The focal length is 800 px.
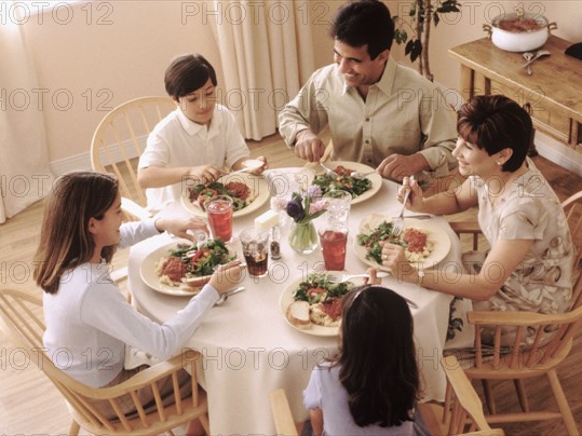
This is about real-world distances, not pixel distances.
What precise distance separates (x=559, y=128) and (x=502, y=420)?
50.3 inches

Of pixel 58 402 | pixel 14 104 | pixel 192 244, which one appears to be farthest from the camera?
pixel 14 104

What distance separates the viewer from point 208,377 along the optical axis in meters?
2.23

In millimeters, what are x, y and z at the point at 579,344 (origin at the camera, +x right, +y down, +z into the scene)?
(1149, 506, 3181)

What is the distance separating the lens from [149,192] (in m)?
3.22

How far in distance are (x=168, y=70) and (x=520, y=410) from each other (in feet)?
5.86

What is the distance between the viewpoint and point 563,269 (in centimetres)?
245

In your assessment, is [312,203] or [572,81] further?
[572,81]

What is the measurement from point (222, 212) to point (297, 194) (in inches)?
9.7

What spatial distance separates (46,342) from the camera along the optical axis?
2.29 m

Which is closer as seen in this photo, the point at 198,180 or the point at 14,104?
the point at 198,180

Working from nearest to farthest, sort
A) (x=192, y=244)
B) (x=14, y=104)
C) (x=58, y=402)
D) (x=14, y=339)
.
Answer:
(x=14, y=339), (x=192, y=244), (x=58, y=402), (x=14, y=104)

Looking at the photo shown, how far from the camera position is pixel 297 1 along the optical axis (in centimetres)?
455

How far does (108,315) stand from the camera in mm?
2136

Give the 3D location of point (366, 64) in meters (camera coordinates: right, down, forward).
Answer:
(0.28, -0.56, 2.92)

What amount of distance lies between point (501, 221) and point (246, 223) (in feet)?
2.69

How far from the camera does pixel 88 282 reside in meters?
2.15

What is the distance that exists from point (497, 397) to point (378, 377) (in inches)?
51.9

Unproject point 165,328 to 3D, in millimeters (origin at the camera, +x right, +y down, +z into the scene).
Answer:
(-337, 297, 2139)

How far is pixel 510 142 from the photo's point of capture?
2327mm

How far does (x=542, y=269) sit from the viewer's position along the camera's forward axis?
2443 millimetres

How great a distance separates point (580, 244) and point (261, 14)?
2155 mm
